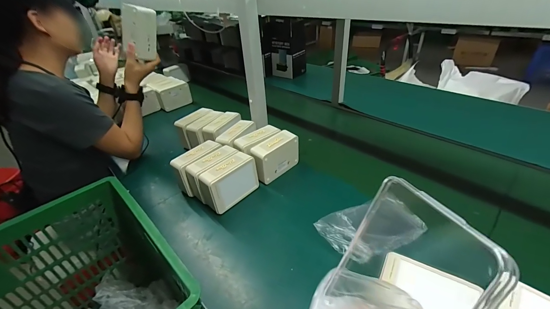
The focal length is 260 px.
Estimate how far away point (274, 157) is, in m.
0.698
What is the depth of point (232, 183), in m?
0.623
